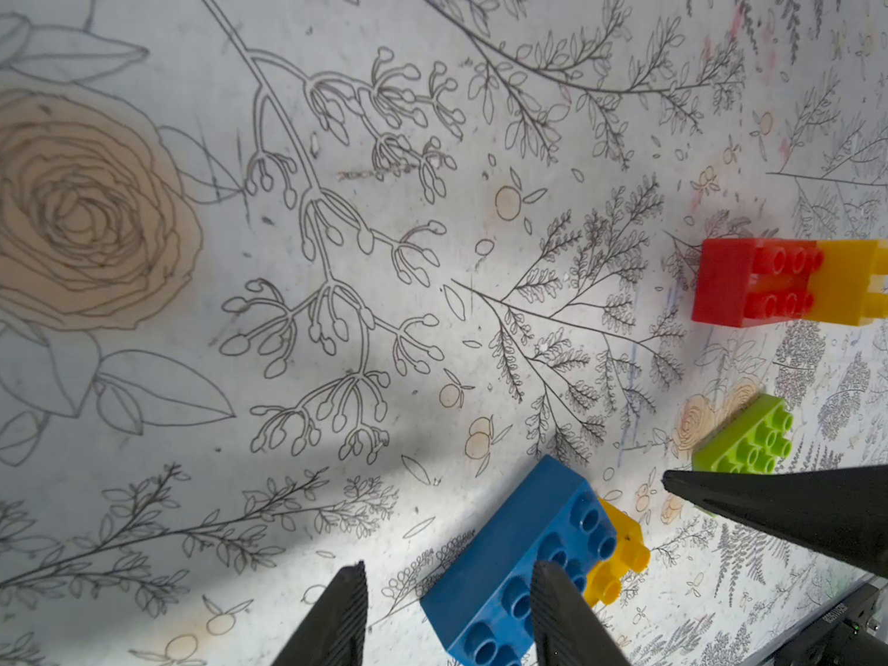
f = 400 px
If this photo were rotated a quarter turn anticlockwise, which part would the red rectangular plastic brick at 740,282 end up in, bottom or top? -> top
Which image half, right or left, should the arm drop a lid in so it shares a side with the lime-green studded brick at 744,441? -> right
